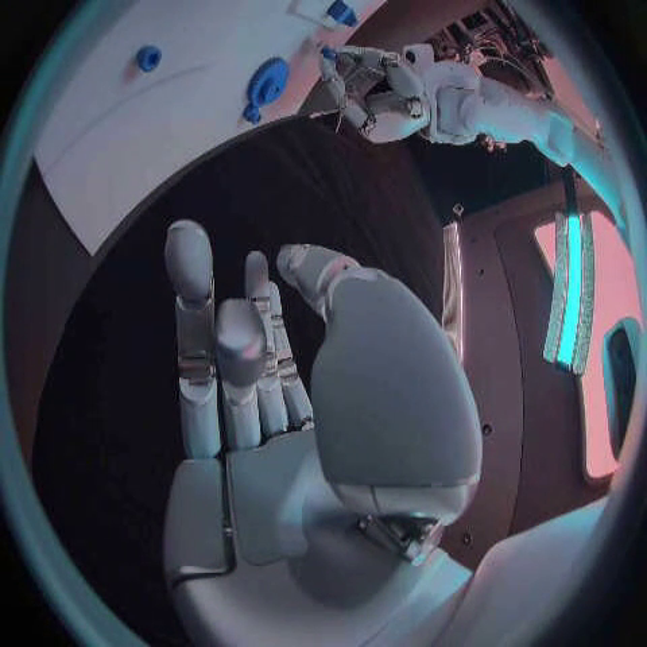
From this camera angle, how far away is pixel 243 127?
0.19 meters

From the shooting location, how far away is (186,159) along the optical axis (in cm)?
14.7

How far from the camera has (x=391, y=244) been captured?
127.1 centimetres

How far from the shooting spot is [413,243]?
5.252 feet

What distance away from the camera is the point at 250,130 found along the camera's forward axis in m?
0.21

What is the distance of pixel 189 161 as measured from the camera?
0.502 ft
